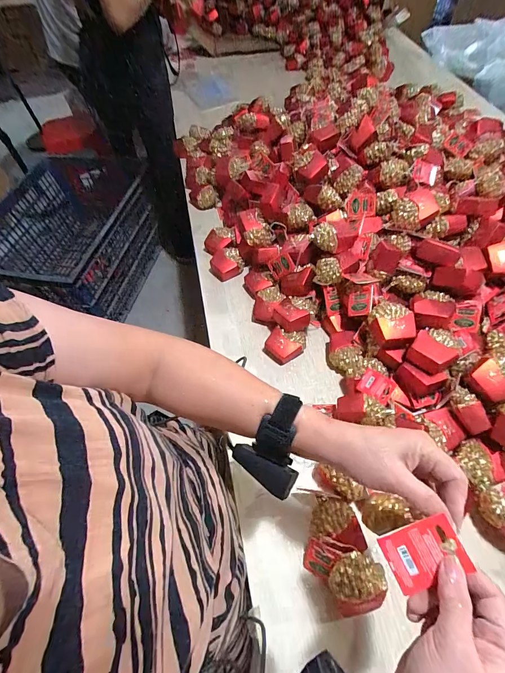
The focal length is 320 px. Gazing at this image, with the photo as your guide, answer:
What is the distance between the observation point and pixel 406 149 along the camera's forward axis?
77.1 cm

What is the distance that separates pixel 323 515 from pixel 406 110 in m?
1.029

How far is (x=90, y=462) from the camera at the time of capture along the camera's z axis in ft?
0.684

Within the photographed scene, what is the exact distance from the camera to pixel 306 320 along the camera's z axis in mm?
653

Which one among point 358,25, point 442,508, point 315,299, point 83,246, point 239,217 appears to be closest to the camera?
point 442,508

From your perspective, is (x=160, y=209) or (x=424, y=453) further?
(x=160, y=209)

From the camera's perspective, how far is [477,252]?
0.633m

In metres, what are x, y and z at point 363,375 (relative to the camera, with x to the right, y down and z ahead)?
(0.201, 0.071, 0.581)

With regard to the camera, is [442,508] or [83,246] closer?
[442,508]

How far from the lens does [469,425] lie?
1.736 ft

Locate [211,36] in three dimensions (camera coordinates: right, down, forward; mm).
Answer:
(-200, -1464, 1575)

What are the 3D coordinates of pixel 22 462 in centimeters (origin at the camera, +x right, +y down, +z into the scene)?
(-12.6, 6.9, 17.7)

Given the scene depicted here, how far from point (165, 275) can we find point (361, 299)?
1.405 m

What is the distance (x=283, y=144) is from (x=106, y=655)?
103.2cm

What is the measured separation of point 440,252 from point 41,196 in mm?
2097

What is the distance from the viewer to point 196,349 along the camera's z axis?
1.132 ft

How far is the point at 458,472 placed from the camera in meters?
0.269

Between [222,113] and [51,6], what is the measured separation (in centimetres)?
113.3

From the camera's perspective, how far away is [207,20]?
147.4 centimetres

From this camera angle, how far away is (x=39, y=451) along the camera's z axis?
0.185m

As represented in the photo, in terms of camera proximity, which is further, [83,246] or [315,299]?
[83,246]

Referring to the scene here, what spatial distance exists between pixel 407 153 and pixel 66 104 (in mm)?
2285

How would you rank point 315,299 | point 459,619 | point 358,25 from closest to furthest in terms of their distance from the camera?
point 459,619
point 315,299
point 358,25
